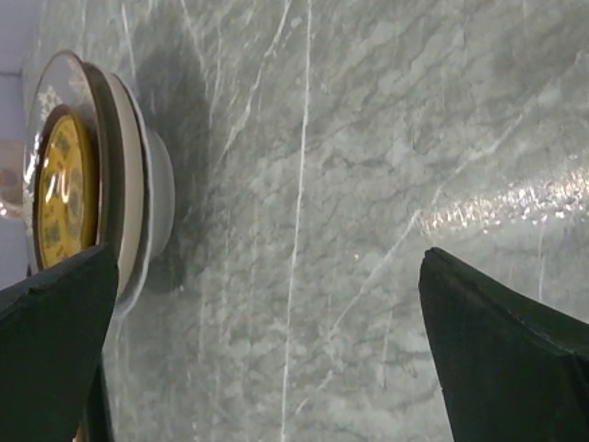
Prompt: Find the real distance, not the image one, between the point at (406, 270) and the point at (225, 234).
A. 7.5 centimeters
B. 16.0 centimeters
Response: B.

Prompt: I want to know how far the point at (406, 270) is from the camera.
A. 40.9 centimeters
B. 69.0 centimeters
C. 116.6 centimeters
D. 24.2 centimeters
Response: D.

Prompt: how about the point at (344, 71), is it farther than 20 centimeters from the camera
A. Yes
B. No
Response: A.

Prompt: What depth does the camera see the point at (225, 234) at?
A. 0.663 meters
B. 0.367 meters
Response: B.

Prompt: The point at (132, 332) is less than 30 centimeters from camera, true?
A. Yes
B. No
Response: B.

